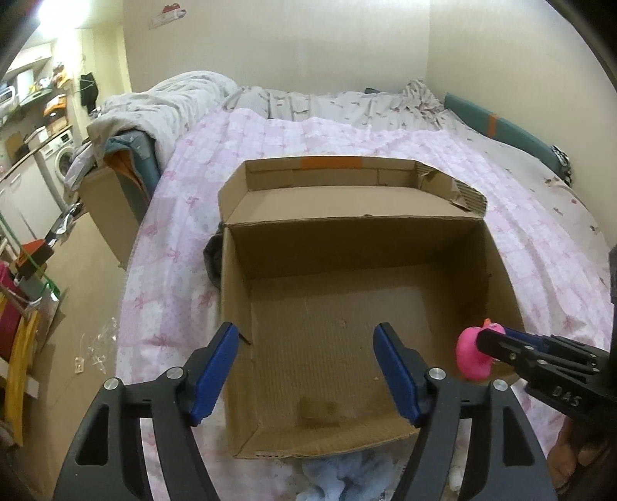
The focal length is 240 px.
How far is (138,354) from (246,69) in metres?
1.558

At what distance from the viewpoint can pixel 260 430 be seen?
186 millimetres

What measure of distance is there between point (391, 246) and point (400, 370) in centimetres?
18.8

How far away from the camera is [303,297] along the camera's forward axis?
27.2 cm

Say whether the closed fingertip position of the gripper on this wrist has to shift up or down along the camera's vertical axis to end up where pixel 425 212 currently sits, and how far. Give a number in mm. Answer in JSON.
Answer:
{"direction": "up", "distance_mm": 85}

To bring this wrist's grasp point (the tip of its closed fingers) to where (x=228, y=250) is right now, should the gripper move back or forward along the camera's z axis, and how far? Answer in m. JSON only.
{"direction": "forward", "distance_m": 0.055}

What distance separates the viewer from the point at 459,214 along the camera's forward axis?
219mm

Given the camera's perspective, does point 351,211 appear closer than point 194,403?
No

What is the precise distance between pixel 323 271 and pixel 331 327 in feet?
0.222

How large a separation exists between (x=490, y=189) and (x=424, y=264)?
45.3 cm

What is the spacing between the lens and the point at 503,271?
18.9 cm

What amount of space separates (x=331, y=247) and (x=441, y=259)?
0.561 ft

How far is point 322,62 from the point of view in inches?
43.60

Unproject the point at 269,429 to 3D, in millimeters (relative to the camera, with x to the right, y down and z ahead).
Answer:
(-36, 166, 192)

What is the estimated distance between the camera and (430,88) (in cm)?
116.2

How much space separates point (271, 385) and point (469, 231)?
0.927 ft

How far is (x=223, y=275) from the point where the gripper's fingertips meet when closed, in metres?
0.075

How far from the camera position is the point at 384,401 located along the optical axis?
0.691ft

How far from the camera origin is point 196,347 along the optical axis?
250 millimetres

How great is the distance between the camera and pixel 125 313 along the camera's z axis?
27.6cm

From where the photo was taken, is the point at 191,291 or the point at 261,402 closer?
the point at 261,402

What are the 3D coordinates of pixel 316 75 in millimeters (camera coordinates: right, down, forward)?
(67, -1193, 1172)

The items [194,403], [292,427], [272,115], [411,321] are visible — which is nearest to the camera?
[194,403]

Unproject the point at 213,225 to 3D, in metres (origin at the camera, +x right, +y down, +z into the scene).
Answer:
(-0.158, -0.063, 0.383)

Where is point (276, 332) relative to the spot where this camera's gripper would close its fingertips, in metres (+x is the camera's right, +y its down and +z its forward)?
(-0.032, 0.042, 0.120)

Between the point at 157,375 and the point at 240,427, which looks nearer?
the point at 240,427

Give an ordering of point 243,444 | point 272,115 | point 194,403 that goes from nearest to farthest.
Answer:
point 194,403 → point 243,444 → point 272,115
